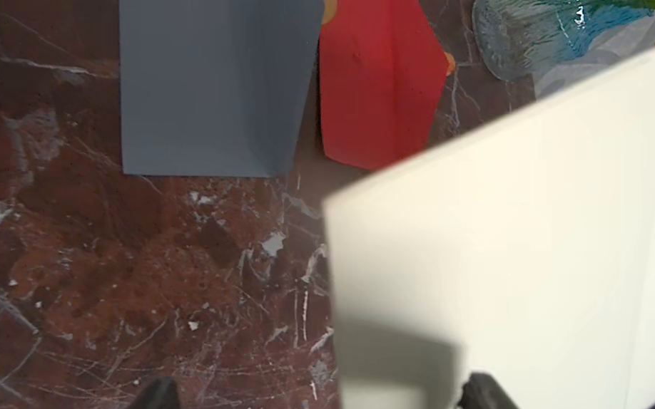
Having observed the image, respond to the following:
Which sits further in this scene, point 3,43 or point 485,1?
point 485,1

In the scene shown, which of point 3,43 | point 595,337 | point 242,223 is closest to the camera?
point 595,337

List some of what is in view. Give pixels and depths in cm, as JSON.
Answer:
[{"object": "envelope", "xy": [529, 259], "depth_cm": 11.0}]

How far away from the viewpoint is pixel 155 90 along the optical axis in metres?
0.29

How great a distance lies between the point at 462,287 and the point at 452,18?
22.92 inches

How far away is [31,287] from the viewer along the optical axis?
24.1 cm

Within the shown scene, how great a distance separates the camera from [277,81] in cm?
35.0

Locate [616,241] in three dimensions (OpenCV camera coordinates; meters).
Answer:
(0.075, 0.008, 0.129)

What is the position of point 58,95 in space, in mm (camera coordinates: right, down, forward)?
(-147, -56, 254)

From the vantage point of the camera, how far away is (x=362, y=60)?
0.45 meters

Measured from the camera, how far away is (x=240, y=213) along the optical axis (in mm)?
335

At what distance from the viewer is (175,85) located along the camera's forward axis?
0.31 meters

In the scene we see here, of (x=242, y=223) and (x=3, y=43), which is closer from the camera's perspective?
(x=3, y=43)

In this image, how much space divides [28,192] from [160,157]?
7.4 cm

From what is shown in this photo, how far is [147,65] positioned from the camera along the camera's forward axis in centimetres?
29.2

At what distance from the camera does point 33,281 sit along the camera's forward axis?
0.794ft

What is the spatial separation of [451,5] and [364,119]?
27.0 centimetres

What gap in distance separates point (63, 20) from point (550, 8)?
56.4 centimetres
